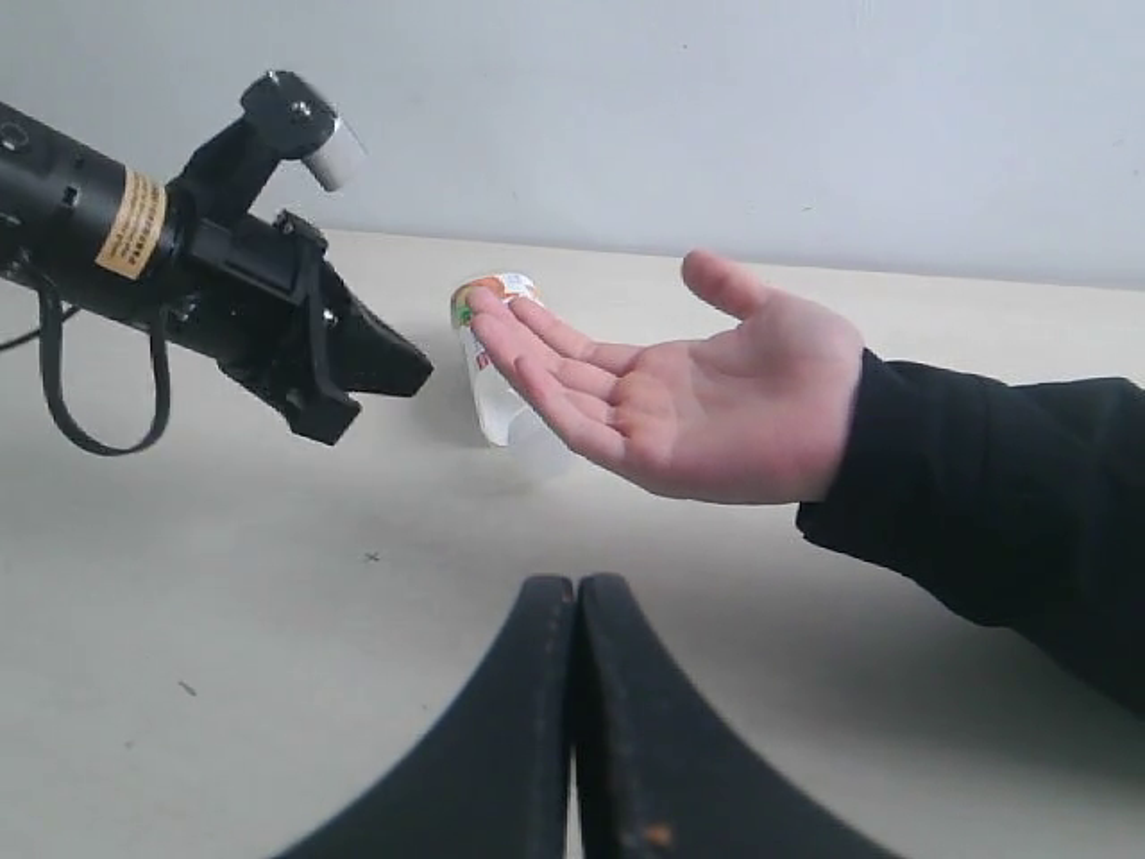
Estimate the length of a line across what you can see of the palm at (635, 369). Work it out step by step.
True size ≈ 13.7 cm
Edge pixels: (490, 353), (851, 395)
Size in pixels = √((851 − 490)² + (395 − 353)²) = 363 px
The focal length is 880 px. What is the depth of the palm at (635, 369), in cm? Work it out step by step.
Distance from the camera = focal length × true size / size in pixels = 880 × 13.7 / 363 = 33.2 cm
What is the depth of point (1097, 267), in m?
0.668
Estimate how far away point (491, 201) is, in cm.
80.6
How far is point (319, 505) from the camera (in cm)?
52.3
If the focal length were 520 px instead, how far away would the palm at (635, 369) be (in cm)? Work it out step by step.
Distance from the camera = focal length × true size / size in pixels = 520 × 13.7 / 363 = 19.6 cm
